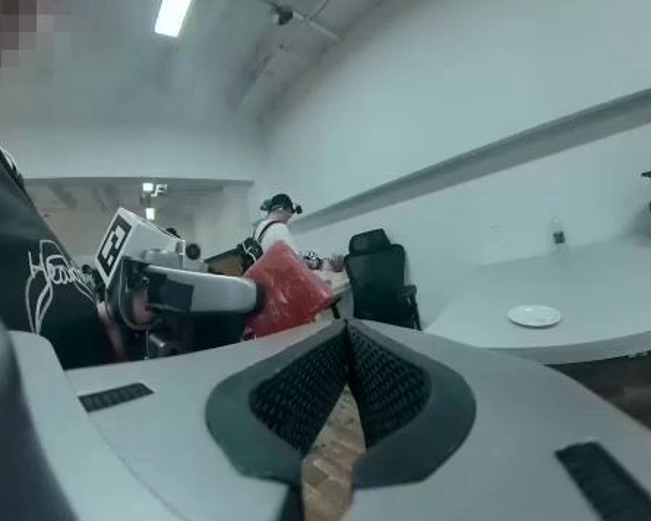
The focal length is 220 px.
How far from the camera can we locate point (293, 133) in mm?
2270

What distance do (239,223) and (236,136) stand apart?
1666 millimetres

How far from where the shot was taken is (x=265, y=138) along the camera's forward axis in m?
2.748

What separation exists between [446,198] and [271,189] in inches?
86.55

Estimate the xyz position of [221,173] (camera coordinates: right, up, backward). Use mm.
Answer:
(-1281, 1007, -2433)

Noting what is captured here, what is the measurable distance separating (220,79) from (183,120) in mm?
679

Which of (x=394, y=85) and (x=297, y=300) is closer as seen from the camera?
(x=297, y=300)

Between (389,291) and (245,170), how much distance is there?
2284mm

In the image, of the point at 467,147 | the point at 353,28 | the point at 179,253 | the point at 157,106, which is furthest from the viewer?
the point at 157,106

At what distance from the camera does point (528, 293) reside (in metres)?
0.645

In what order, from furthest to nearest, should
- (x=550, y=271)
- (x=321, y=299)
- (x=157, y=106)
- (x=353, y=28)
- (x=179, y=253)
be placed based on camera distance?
(x=157, y=106)
(x=353, y=28)
(x=550, y=271)
(x=179, y=253)
(x=321, y=299)

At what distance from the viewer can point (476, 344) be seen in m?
0.525

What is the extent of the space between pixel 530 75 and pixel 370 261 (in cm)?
168.8

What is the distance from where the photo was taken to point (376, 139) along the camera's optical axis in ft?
4.950

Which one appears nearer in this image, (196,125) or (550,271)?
(550,271)

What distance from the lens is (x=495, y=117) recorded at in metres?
0.874

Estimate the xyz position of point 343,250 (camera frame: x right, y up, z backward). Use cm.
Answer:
(17.5, 9.3, -222.8)

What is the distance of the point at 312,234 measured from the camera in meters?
2.545

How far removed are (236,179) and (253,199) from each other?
1.241 feet

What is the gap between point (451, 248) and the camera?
55.74 inches

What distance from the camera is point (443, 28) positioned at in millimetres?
862

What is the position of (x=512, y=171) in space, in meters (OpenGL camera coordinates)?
(1.139, 0.496, -0.992)

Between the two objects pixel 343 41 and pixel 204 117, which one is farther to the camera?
pixel 204 117
